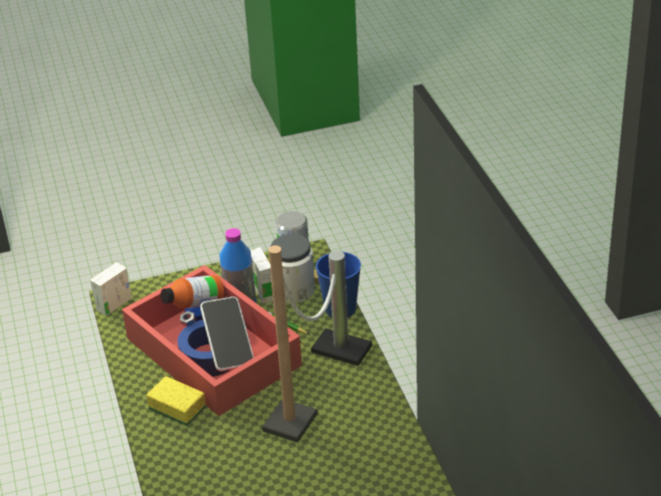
The phone at 226,333 — depth, in m?
The camera is 2.61 meters from the phone at 226,333.
I want to know how far the box at 262,276 is from the camera. [m]
Roughly 2.74 meters.
The bottle at 237,264 is how far from the box at 262,276, in m?
0.07 meters
What distance separates the nut at 186,317 from the camera, in m?
Roughly 2.68 meters.
I want to know how far the bottle at 237,264 is from the camera. [m]
Around 2.70 meters.
Which is nearer to us in this shot, the spot at pixel 163,268 or the spot at pixel 163,315?
Going with the spot at pixel 163,315.
